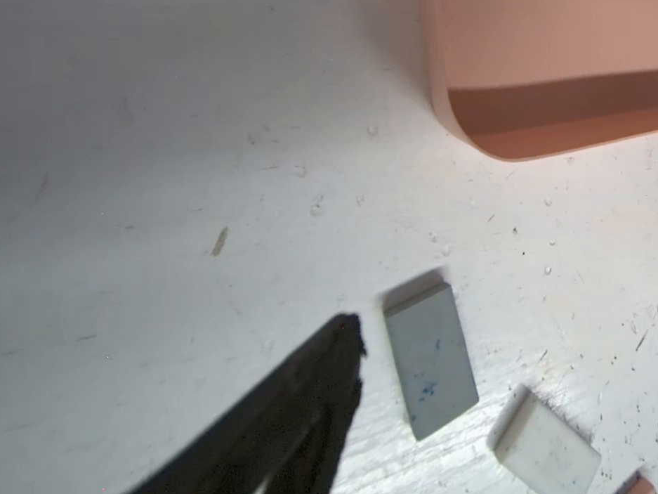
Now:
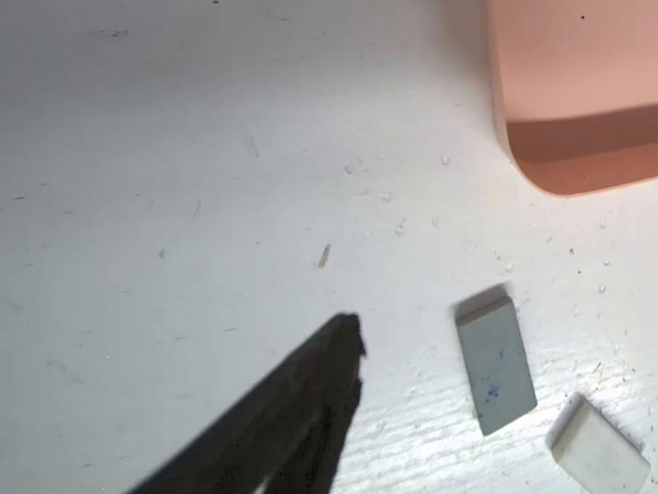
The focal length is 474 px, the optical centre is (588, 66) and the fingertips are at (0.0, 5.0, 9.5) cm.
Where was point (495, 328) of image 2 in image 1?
[430, 317]
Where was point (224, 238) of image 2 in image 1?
[82, 222]
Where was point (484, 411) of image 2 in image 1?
[418, 412]
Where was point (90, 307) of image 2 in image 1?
out of view
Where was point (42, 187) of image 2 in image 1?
out of view
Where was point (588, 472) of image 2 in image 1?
[535, 470]
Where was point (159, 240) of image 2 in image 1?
out of view
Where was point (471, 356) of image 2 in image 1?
[402, 351]
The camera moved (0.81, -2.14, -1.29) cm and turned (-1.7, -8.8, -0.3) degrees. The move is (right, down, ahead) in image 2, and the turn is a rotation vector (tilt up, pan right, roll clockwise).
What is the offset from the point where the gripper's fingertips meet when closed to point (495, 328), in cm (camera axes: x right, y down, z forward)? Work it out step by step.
Same point in image 1: (430, 317)
Lens distortion: small, but non-square pixels can throw off triangulation
Depth by eye ≈ 20.3 cm
Right of the camera ≈ -4.0 cm
Down from the camera ≈ 10.5 cm
Offset = (right, down, depth) - fingertips = (-4.0, 10.5, 20.3) - (0.0, 5.0, 9.5) = (-4.0, 5.5, 10.8) cm
Would closing now pinch that exact spot? no
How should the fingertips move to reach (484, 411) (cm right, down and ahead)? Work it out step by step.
Same point in image 1: (418, 412)
Lens distortion: small, but non-square pixels can throw off triangulation
Depth by eye ≈ 19.8 cm
Right of the camera ≈ -4.3 cm
Down from the camera ≈ 13.5 cm
Offset = (right, down, depth) - fingertips = (-4.3, 13.5, 19.8) - (0.0, 5.0, 9.5) = (-4.3, 8.5, 10.3) cm
Would closing now pinch that exact spot? no
